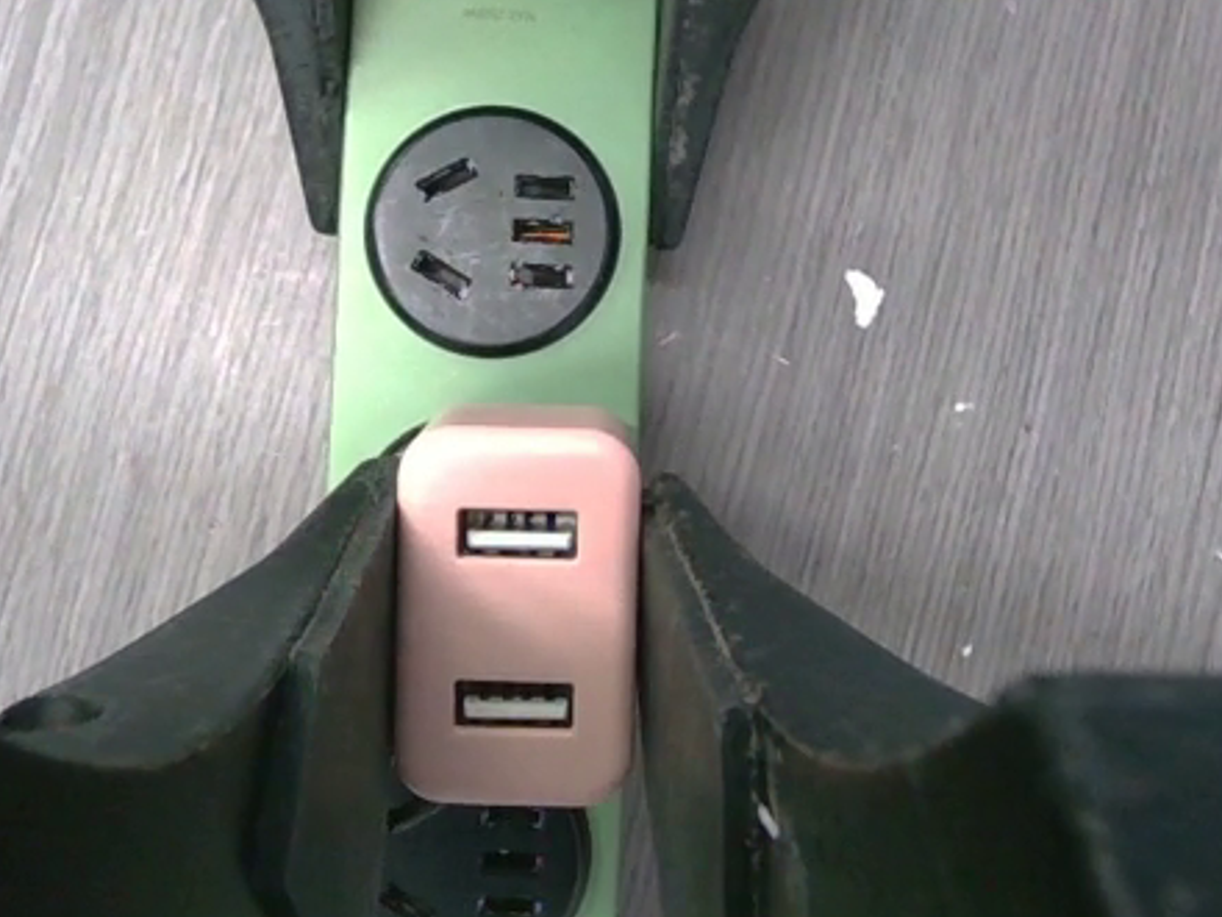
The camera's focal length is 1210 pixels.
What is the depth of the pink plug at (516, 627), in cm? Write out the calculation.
Actual size ≈ 4.2 cm
Opposite edges: (514, 804), (520, 406)
Size in pixels = √((520 − 514)² + (804 − 406)²) = 398 px
Depth = focal length × actual size ÷ size in pixels = 1210 × 4.2 ÷ 398 = 12.8 cm
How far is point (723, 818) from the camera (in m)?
0.079
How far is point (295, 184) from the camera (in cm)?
22.6
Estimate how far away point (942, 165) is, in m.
0.226
